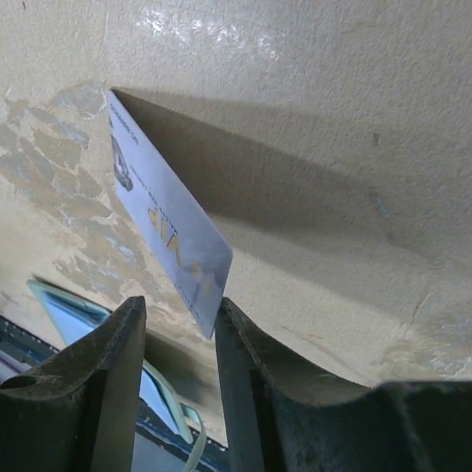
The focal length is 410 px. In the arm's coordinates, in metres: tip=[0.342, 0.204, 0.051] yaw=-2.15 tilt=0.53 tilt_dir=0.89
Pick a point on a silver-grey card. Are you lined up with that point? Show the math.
Silver-grey card: pixel (165, 224)
Where the gripper would land: (227, 237)
Gap right in the picture: about -0.017 m
Gap up in the picture: about 0.017 m
Picture right, in the arm's axes = (cos(yaw), sin(yaw)) = (cos(-2.15), sin(-2.15)) = (-0.547, -0.837)
Picture up, in the arm's axes = (-sin(yaw), cos(yaw)) = (0.837, -0.547)
Move = gap right * picture right + gap up * picture up = -0.017 * (-0.547, -0.837) + 0.017 * (0.837, -0.547) = (0.024, 0.005) m
Goal = tip + move = (0.342, 0.204) + (0.024, 0.005) = (0.366, 0.209) m
Length of the move = sqrt(0.024^2 + 0.005^2) = 0.025 m
Lined up (within 0.02 m)? 0.025 >= 0.02, so no
